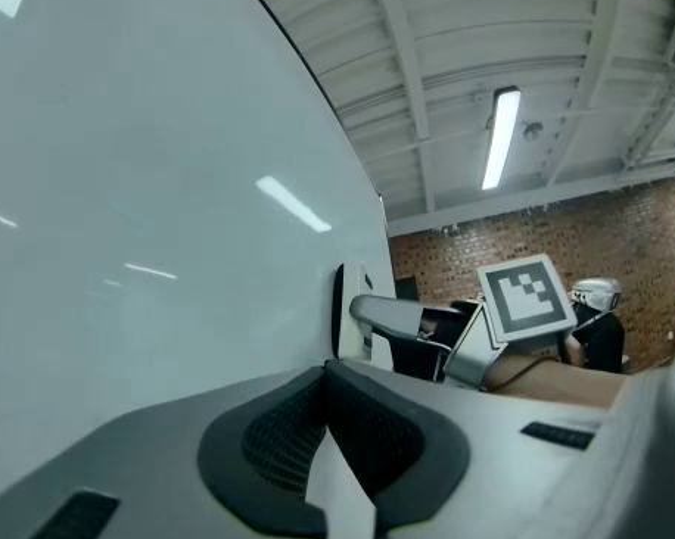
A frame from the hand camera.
1. Tell me if the spot at (404, 264) is nearer to the camera than 300 cm.
Yes.
2. Work out how far the spot at (373, 137) is from the spot at (406, 67). Use cm. Reply in plain English.
The vector from the spot at (373, 137) to the spot at (406, 67) has a length of 69.6 cm.
3. distance from camera to the spot at (491, 201) in cm? Reply in plain English.
The scene depth at the spot at (491, 201) is 229.4 cm.
4. Which one is closer to the lens, the spot at (204, 97) or the spot at (406, 67), in this image? Reply in plain English.
Of the two, the spot at (204, 97) and the spot at (406, 67), the one nearest the camera is the spot at (204, 97).
5. Is the spot at (187, 128) more distant from the camera than 6 cm?
Yes.
6. What's the distance from my viewpoint to the spot at (170, 385) in cm? Reply in plain English.
From the lens, the spot at (170, 385) is about 7.8 cm away.
